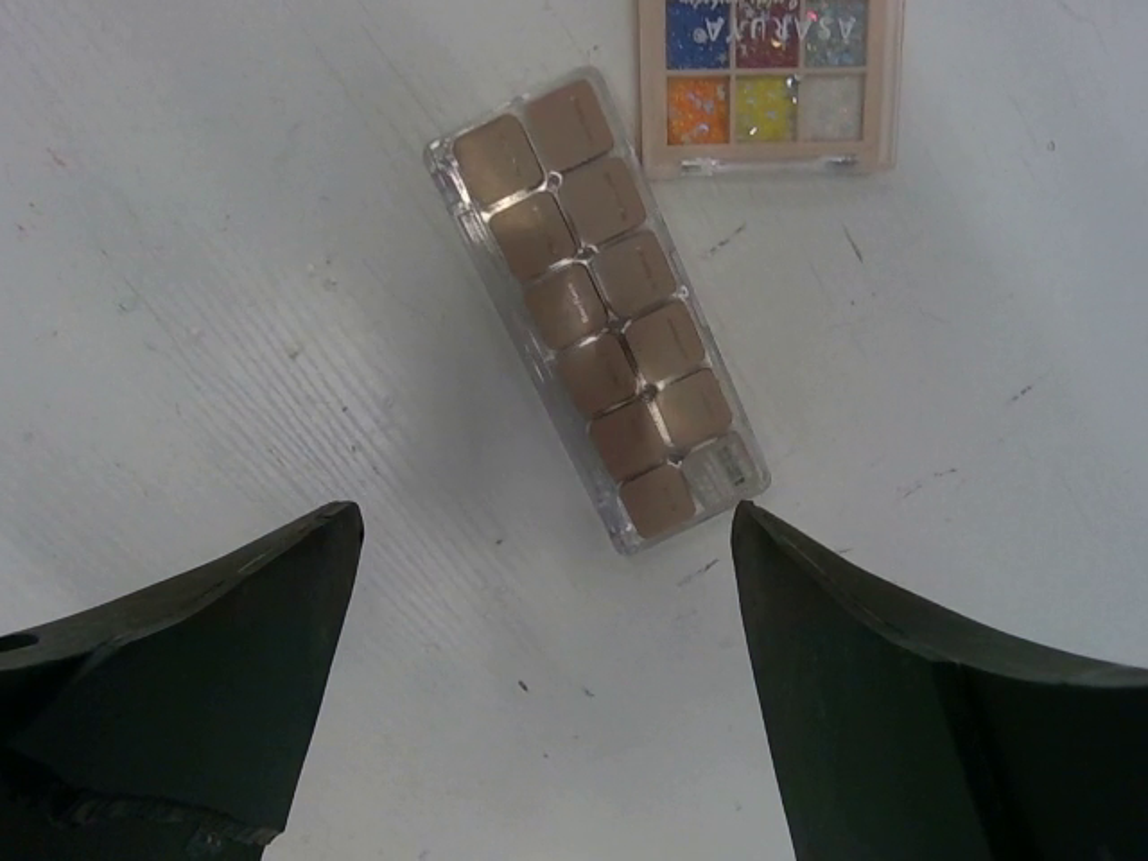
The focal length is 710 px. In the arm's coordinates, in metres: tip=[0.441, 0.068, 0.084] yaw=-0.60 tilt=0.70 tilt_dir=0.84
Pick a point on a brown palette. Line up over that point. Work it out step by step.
Brown palette: at (596, 309)
Going straight down, the gripper lands at: (530, 453)
Gap right in the picture ≈ 0.018 m
Gap up in the picture ≈ 0.043 m
Picture right, in the arm's axes = (cos(yaw), sin(yaw)) = (cos(-0.60), sin(-0.60)) = (0.825, -0.565)
Picture up, in the arm's axes = (-sin(yaw), cos(yaw)) = (0.565, 0.825)
Move = gap right * picture right + gap up * picture up = 0.018 * (0.825, -0.565) + 0.043 * (0.565, 0.825) = (0.039, 0.025) m
Goal = tip + move = (0.441, 0.068) + (0.039, 0.025) = (0.480, 0.093) m
Distance to move = sqrt(0.039^2 + 0.025^2) = 0.046 m
Lined up before the move (within 0.02 m)? 0.046 >= 0.02, so no
